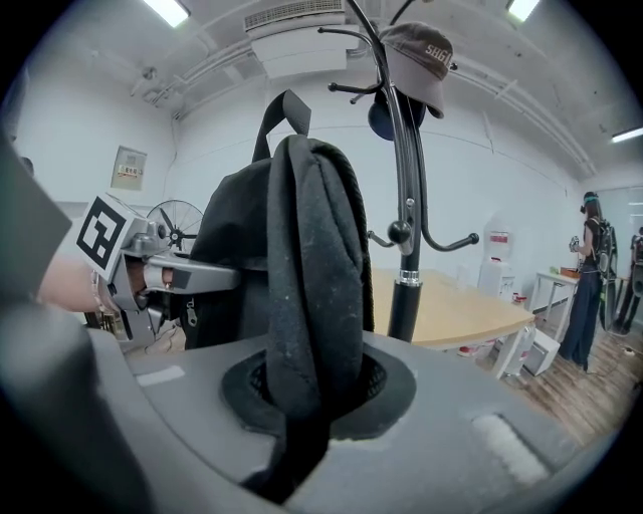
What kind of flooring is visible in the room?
Wood-look flooring

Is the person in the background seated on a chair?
No, the person in the background is standing.

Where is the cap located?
The cap is hanging on an upper hook of the coat rack.

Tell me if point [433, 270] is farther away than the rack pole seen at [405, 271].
Yes

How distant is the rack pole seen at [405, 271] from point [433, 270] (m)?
1.31 m

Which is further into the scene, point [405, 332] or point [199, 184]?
Point [199, 184]

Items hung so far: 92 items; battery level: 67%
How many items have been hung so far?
92 items

